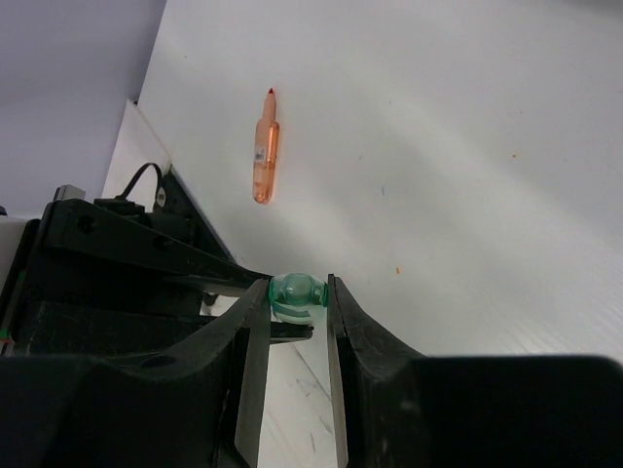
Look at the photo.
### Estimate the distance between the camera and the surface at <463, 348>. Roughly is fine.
272 mm.

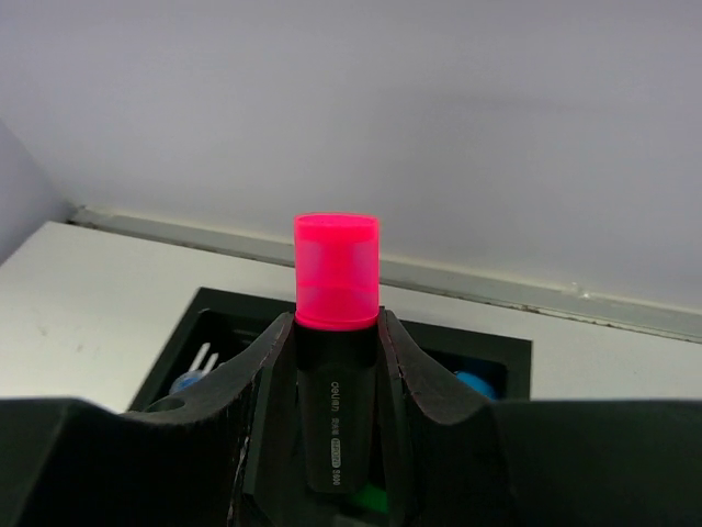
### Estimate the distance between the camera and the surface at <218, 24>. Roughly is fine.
303 mm.

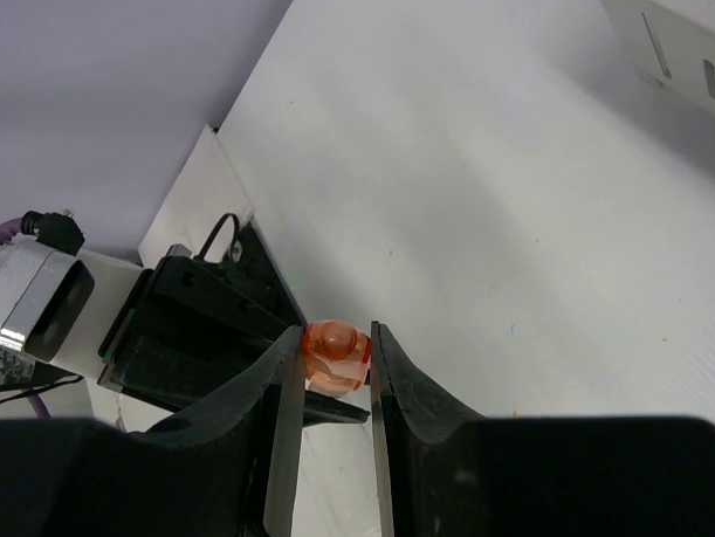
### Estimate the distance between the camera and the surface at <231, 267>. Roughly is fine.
592 mm.

